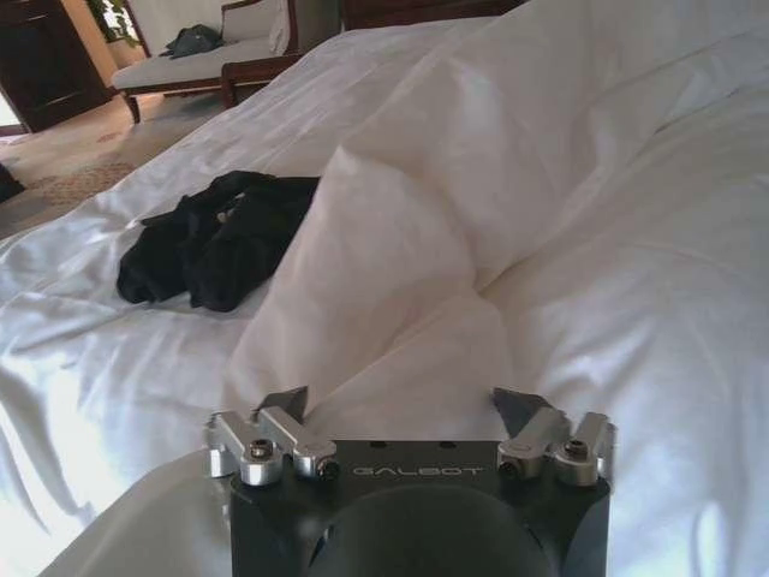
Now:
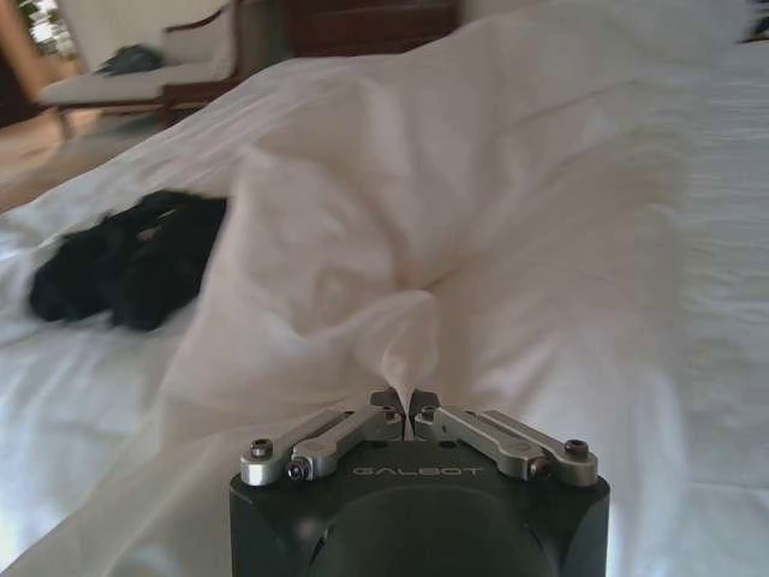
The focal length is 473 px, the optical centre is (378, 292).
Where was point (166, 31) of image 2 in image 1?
[224, 10]
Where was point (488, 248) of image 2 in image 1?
[572, 227]
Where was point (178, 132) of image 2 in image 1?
[244, 111]
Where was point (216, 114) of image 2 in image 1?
[279, 92]
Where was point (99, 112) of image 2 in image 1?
[165, 94]
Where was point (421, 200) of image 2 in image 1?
[504, 179]
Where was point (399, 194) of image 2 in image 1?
[482, 174]
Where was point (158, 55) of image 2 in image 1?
[217, 35]
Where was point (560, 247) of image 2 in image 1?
[654, 225]
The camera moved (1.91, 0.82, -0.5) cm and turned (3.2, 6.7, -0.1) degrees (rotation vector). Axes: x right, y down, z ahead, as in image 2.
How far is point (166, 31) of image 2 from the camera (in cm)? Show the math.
Same point in image 1: (224, 10)
Lens distortion: small
Corrected for the turn = (224, 10) rotated by (-3.2, -6.7, 0.1) degrees = (167, 33)
Shift in y = 33 - 31 = 2 px, too small to triangulate
Depth ≈ 355.8 cm
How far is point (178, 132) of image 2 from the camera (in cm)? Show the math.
Same point in image 1: (244, 111)
Lens distortion: small
Corrected for the turn = (244, 111) rotated by (-3.2, -6.7, 0.1) degrees = (186, 134)
Shift in x = 186 - 178 = 8 px, too small to triangulate
Depth ≈ 115.6 cm
